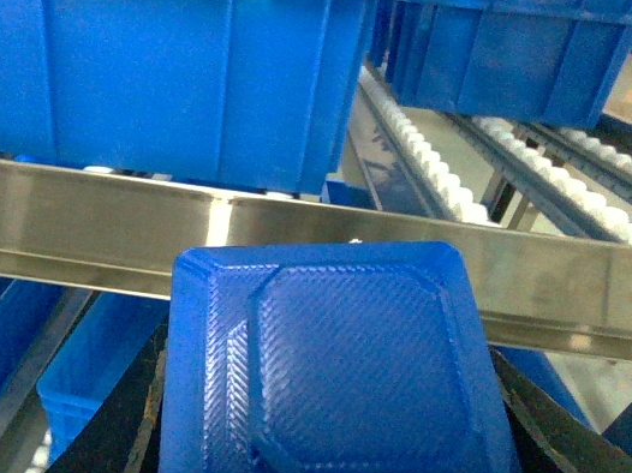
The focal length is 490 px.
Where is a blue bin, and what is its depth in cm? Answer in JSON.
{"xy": [85, 351], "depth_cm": 74.8}
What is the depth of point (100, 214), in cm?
33.6
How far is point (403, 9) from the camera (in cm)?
76.9
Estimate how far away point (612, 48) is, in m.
0.71
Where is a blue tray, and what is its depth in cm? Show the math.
Pixel: (328, 365)
Endpoints: (167, 366), (490, 364)
Apparent span = √((490 - 167)² + (366 - 364)²) = 323 px
Real span ≈ 4.5 cm
Distance = focal length · real span / apparent span = 490 · 4.5 / 323 = 6.8 cm
